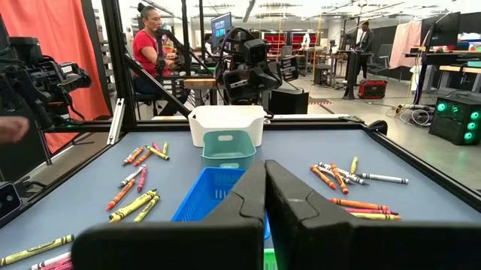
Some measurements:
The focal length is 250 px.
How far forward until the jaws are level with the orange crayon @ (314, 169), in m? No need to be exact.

It's 0.34m.

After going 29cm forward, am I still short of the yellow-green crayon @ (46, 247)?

No

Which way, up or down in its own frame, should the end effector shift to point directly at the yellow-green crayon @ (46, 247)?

To aim directly at the yellow-green crayon @ (46, 247), the end effector must shift, in its own frame, down.

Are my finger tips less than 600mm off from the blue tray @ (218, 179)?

Yes

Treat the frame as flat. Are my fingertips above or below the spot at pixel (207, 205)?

The fingertips appear above the spot at pixel (207, 205) in the frame.

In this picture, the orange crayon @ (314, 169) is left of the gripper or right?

Right, no doubt.

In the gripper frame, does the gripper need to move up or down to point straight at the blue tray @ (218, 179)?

In the end effector's frame, the vertical direction toward the blue tray @ (218, 179) is down.

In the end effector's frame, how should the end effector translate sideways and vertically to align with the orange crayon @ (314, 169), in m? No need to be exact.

The in-plane displacement from the gripper axis to the orange crayon @ (314, 169) amounts to 0.14m to the right and 0.19m down.

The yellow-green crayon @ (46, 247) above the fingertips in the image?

No.

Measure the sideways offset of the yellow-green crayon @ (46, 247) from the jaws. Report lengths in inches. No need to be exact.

For the yellow-green crayon @ (46, 247): 10in to the left.

